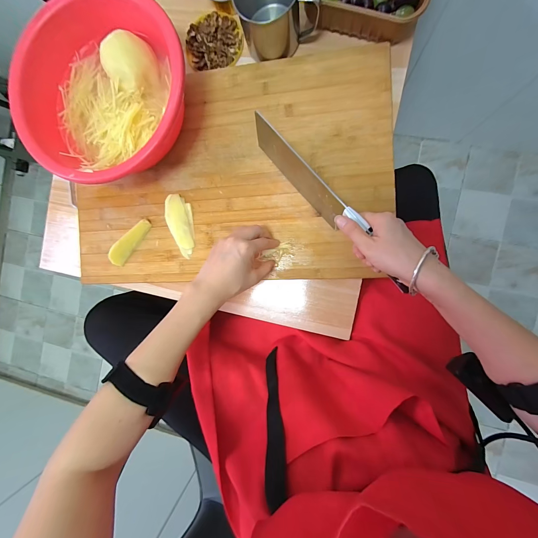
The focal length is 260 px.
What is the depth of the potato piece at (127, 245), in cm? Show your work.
Endpoints: (146, 219), (112, 264)
Real span ≈ 9.5 cm
Span in pixels = √((146 - 112)² + (264 - 219)²) = 56 px
Depth = focal length × real span / span in pixels = 260 × 9.5 / 56 = 44.1 cm
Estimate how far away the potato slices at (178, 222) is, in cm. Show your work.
Endpoints: (177, 193), (183, 257)
Real span ≈ 10.5 cm
Span in pixels = √((183 - 177)² + (257 - 193)²) = 64 px
Depth = focal length × real span / span in pixels = 260 × 10.5 / 64 = 42.7 cm
